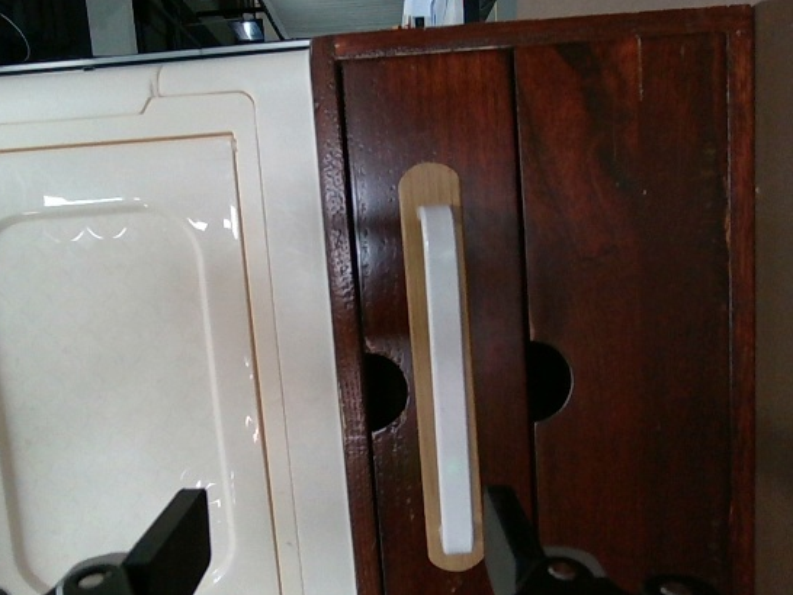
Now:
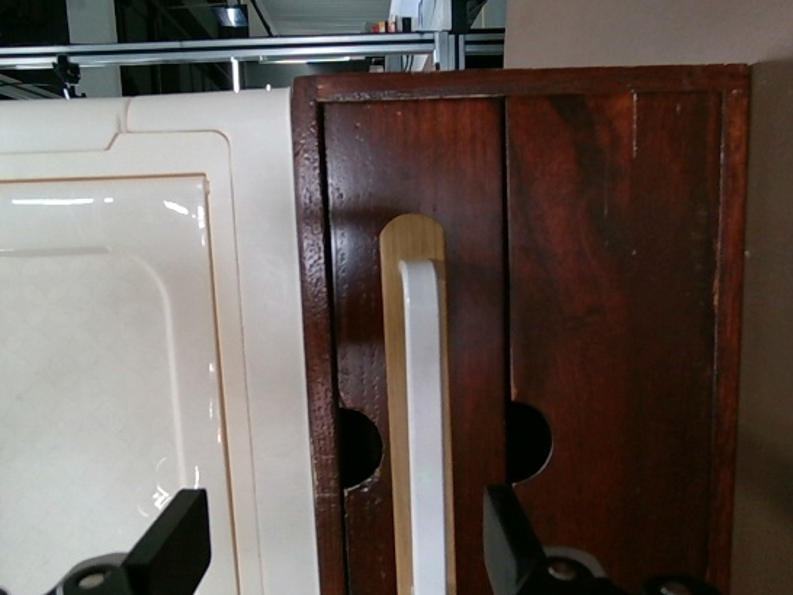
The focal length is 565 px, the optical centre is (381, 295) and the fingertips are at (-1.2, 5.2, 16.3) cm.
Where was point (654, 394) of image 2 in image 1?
[670, 330]
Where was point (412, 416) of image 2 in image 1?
[434, 360]
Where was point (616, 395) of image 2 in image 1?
[633, 332]
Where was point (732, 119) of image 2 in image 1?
[737, 59]
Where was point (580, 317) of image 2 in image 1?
[594, 256]
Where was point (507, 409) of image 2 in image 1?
[526, 350]
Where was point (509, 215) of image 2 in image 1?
[521, 160]
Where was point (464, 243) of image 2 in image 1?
[479, 189]
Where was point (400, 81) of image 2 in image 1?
[412, 38]
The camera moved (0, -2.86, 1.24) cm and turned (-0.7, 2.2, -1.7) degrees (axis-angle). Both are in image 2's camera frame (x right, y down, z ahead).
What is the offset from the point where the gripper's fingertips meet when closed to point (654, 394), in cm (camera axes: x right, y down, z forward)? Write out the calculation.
Same point in image 1: (670, 330)
Lens distortion: small
Without the rotation = (670, 330) rotated by (0.7, -2.2, 1.7) degrees = (642, 331)
Parallax in y = 331 − 394 = -63 px
Pixels from centre = 331 − 295 = 36 px
Depth = (focal length × move down − pixels from centre × move ahead) ÷ parallax = (565 × (-2.86) − 36 × 1.24) ÷ (-63) = (-1615.9 − 44.64) ÷ (-63) = -1660.54 ÷ (-63) = 26.4 cm
Right of the camera = (x − centre x) × depth ÷ focal length = (654 − 381) × 26.4 ÷ 565 = 12.8 cm
Down from the camera = (y − centre y) × depth ÷ focal length = (394 − 295) × 26.4 ÷ 565 = 4.6 cm
From the fingertips = (right, down, depth) − fingertips = (12.8, 4.6, 26.4) − (-1.2, 5.2, 16.3) = (14.0, -0.6, 10.1) cm
Would closing now pinch that exact spot? no
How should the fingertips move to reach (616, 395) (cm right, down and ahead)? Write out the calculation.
Same point in image 1: (633, 332)
Lens distortion: small
Without the rotation = (633, 332) rotated by (0.7, -2.2, 1.7) degrees = (606, 332)
Parallax in y = 332 − 395 = -63 px
Pixels from centre = 332 − 295 = 37 px
Depth = (focal length × move down − pixels from centre × move ahead) ÷ parallax = (565 × (-2.86) − 37 × 1.24) ÷ (-63) = (-1615.9 − 45.88) ÷ (-63) = -1661.78 ÷ (-63) = 26.4 cm
Right of the camera = (x − centre x) × depth ÷ focal length = (616 − 381) × 26.4 ÷ 565 = 11.0 cm
Down from the camera = (y − centre y) × depth ÷ focal length = (395 − 295) × 26.4 ÷ 565 = 4.7 cm
From the fingertips = (right, down, depth) − fingertips = (11.0, 4.7, 26.4) − (-1.2, 5.2, 16.3) = (12.2, -0.5, 10.1) cm
Would closing now pinch that exact spot? no
